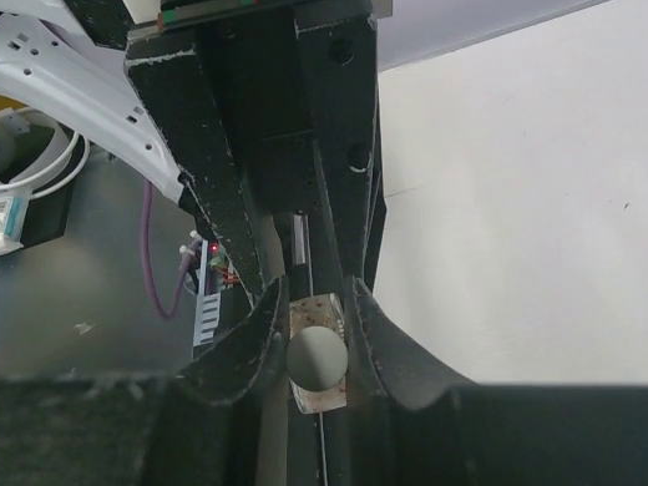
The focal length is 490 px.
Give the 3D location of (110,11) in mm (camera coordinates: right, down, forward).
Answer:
(-105, -114, 235)

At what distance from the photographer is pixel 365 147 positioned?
151 mm

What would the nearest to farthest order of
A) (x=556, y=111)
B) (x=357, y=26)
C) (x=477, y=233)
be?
(x=357, y=26)
(x=477, y=233)
(x=556, y=111)

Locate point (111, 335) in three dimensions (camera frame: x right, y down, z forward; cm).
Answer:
(-24.1, 10.5, 55.1)

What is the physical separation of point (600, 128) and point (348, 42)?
0.453 m

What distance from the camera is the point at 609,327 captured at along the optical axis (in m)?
0.386

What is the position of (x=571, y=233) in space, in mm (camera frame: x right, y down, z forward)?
(224, -9, 438)

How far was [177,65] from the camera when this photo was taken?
0.430 ft

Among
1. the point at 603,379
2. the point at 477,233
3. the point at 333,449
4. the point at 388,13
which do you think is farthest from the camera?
the point at 477,233

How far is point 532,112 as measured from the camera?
527 millimetres

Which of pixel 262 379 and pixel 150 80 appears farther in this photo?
pixel 150 80

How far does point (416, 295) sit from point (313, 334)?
1.150 ft

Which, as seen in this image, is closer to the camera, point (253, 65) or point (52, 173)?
point (253, 65)

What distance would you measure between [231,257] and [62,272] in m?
0.566

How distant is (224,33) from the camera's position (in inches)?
5.41

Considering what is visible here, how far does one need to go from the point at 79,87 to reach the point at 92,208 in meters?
0.335

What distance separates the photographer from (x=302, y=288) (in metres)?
0.496

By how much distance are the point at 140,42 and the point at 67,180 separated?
651 millimetres

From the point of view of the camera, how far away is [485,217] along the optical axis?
1.566 ft

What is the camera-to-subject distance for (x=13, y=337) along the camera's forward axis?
600 millimetres

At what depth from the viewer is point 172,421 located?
35 mm

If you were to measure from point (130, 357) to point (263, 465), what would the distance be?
51.7 centimetres
